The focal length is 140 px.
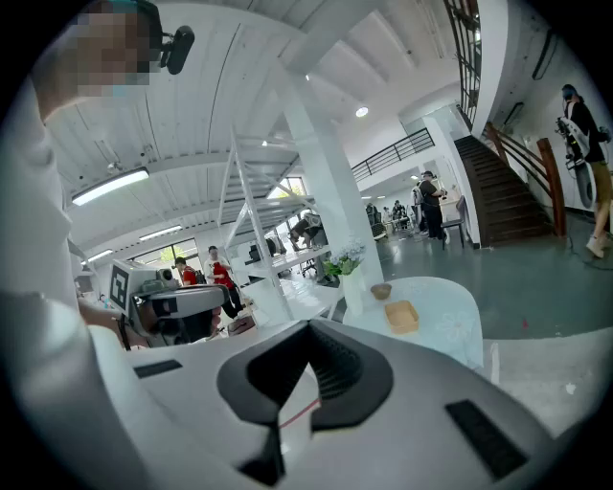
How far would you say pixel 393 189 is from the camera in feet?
16.316

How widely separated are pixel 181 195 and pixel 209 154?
138.7 cm

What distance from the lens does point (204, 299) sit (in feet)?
0.481

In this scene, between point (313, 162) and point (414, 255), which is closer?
point (313, 162)

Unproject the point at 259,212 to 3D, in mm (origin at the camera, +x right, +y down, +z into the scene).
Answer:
(-381, -262, 1061)

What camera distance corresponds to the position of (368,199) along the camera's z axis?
5.640 m

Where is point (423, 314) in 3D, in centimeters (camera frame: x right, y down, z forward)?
(47.1, 27.6, 47.2)

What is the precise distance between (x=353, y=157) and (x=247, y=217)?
6115 mm

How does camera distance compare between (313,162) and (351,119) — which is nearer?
(313,162)

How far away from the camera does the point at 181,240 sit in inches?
135.26

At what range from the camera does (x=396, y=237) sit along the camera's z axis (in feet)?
12.850

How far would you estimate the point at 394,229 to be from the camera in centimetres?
467.2

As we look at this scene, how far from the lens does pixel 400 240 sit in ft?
11.468

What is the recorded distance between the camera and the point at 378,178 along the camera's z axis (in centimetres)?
509.6

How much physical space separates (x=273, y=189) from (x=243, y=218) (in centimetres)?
84.8

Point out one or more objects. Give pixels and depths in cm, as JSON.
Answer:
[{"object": "container", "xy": [401, 317], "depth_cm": 51.4}]

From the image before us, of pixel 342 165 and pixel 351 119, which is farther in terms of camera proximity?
pixel 351 119

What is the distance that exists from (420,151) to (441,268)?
4653 mm
